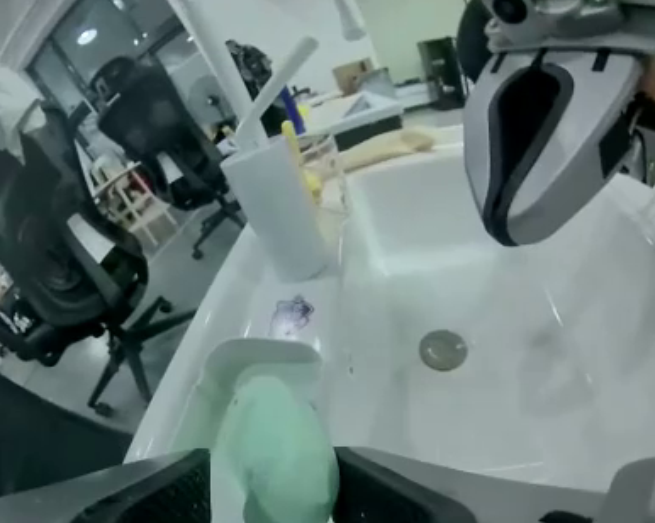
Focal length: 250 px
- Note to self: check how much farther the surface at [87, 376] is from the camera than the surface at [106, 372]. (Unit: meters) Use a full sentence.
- The depth of the surface at [87, 376] exceeds that of the surface at [106, 372] by 0.179m.
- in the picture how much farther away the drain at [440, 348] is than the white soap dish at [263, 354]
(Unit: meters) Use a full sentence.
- In this image, the drain at [440, 348] is behind the white soap dish at [263, 354] by roughly 0.160m.
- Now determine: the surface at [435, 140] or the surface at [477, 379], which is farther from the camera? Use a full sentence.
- From the camera's viewpoint, the farther of the surface at [435, 140] and the surface at [477, 379] is the surface at [435, 140].
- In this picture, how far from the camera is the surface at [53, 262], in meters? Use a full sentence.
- From where the picture was taken, the surface at [53, 262] is about 0.480m away.
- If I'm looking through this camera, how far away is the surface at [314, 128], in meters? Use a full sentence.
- The range from the camera to the surface at [314, 128] is 0.872m.
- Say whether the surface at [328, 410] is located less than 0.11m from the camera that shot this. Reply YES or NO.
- NO
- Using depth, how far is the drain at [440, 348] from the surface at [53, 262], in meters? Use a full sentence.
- Measured in 3D, the distance from the drain at [440, 348] to the surface at [53, 262] is 0.923m.
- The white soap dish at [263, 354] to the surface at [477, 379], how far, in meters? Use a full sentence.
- The 3D distance between the white soap dish at [263, 354] and the surface at [477, 379] comes to 0.259m.
